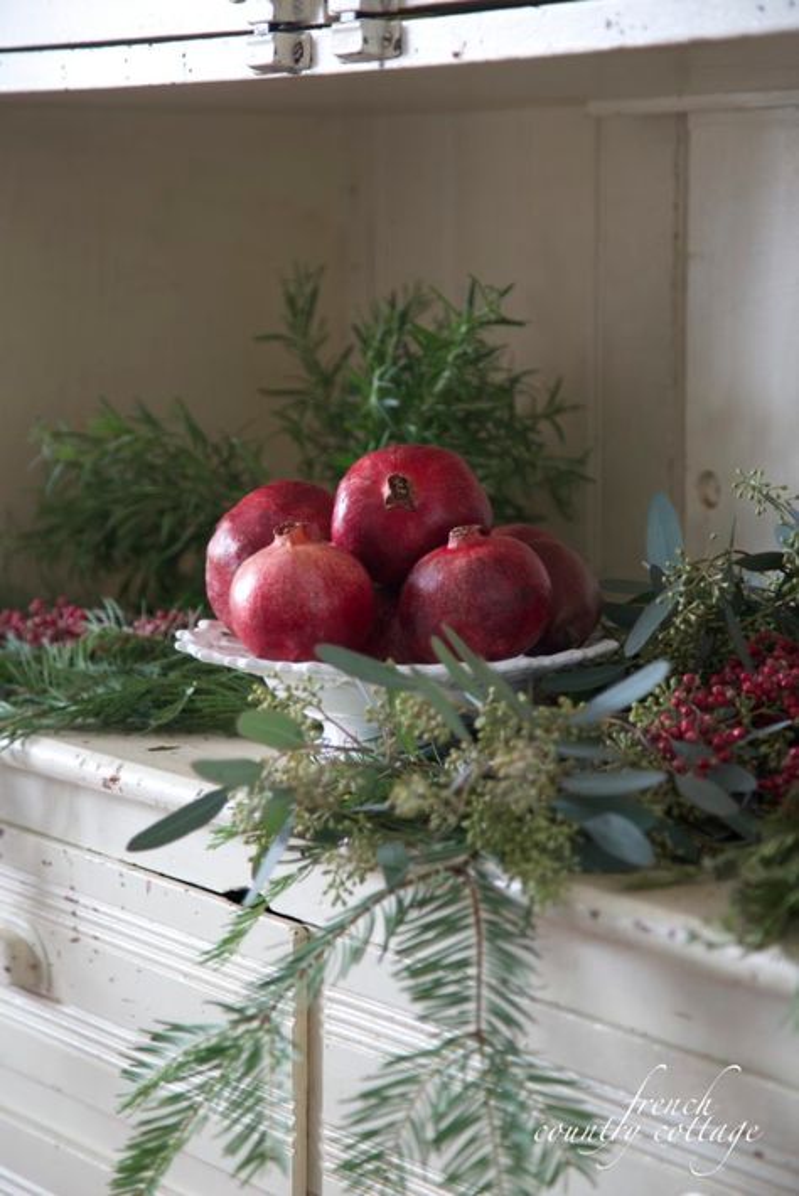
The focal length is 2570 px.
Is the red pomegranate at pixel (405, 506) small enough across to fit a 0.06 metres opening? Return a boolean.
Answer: False
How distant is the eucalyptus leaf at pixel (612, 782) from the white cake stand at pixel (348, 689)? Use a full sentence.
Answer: The real-world distance between the white cake stand at pixel (348, 689) and the eucalyptus leaf at pixel (612, 782) is approximately 0.23 metres.
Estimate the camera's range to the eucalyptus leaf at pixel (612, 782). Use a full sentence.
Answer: The distance between the lens and the eucalyptus leaf at pixel (612, 782) is 1.31 metres.
